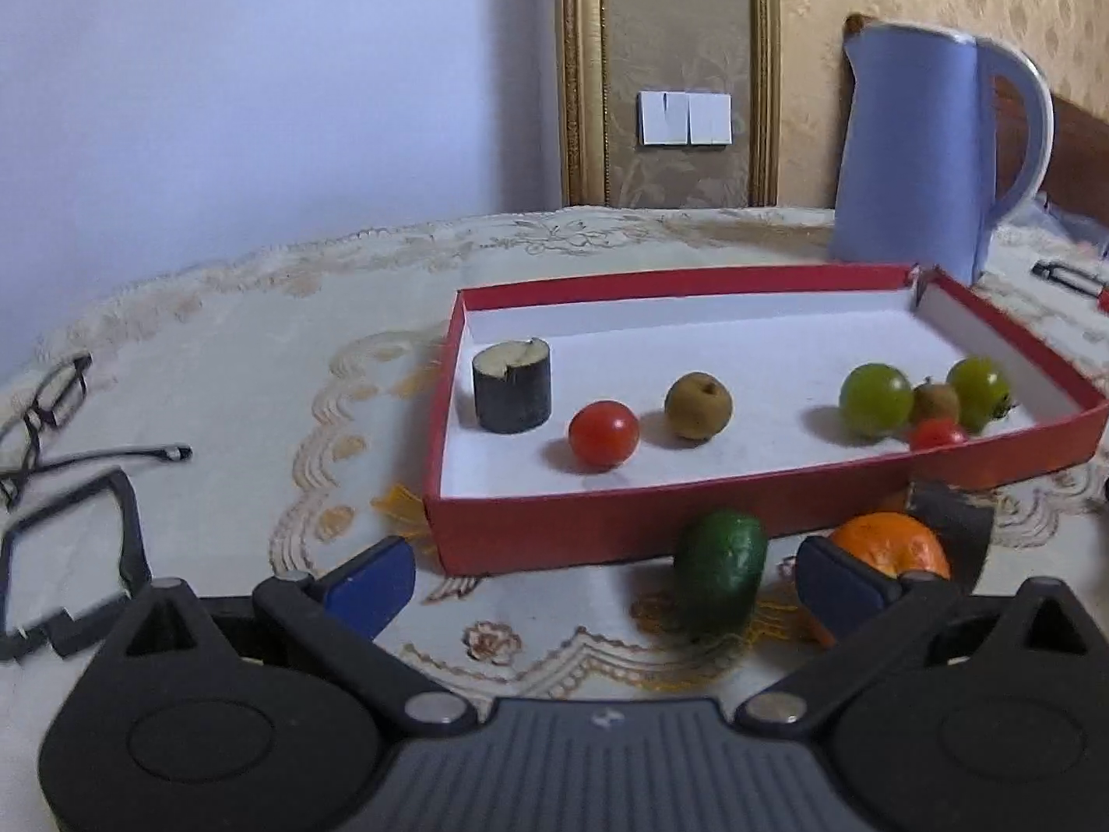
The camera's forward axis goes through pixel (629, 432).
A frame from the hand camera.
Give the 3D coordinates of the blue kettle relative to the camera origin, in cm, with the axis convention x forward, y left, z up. (41.1, -25.3, 16.8)
